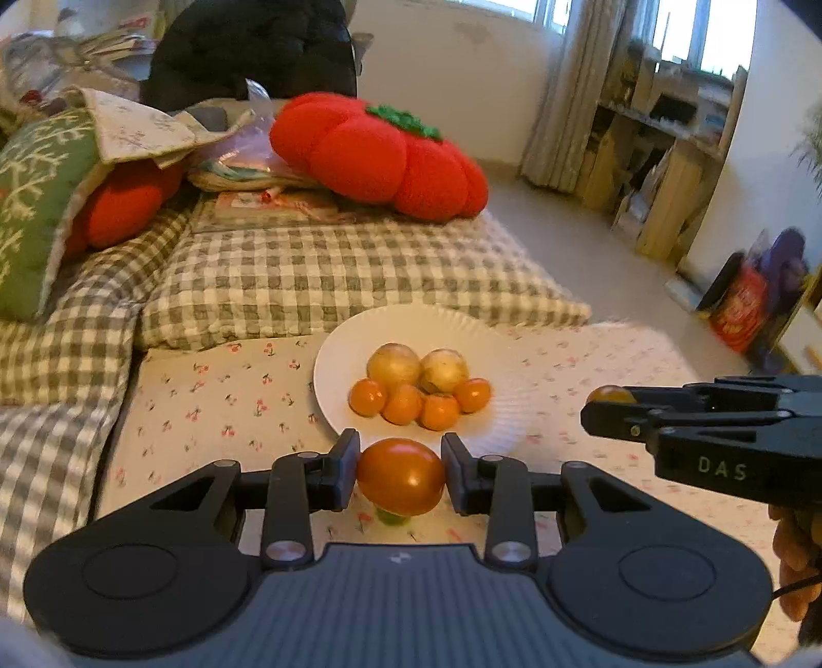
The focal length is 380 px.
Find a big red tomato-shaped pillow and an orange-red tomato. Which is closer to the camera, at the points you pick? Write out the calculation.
Big red tomato-shaped pillow: at (380, 153), depth ≈ 45.9 cm
Orange-red tomato: at (401, 475), depth ≈ 13.0 cm
Compare the depths: 13.0 < 45.9
Closer to the camera: orange-red tomato
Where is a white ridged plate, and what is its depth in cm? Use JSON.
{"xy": [338, 359], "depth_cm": 37.6}
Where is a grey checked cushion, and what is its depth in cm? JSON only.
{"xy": [329, 277], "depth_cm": 43.7}
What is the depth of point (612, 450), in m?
0.378
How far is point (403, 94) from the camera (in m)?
1.913
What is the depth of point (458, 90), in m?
1.909
